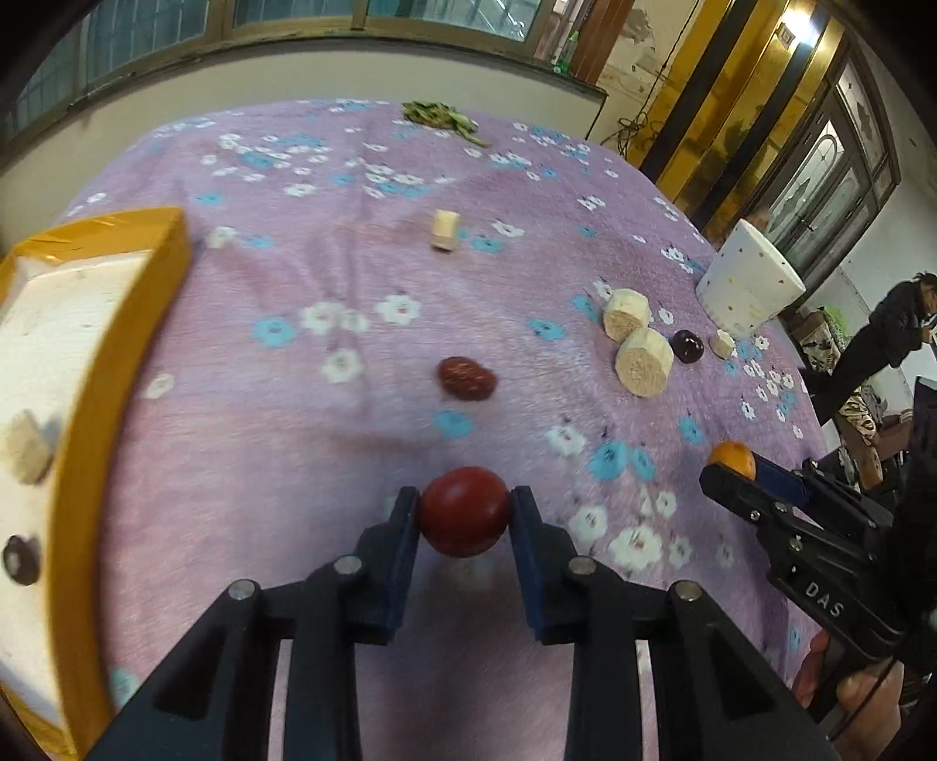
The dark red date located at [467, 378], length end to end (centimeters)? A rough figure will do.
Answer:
Around 3 centimeters, longest side.
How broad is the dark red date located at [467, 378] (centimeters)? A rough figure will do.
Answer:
2 centimeters
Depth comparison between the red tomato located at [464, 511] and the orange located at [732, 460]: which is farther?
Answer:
Farther: the orange
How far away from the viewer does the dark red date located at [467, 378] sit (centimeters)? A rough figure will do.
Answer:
I'd say 17 centimeters.
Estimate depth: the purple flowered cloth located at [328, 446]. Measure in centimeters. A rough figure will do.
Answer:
15 centimeters or so.
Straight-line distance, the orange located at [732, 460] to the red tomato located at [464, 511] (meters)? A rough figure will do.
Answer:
Estimated: 0.14 meters.
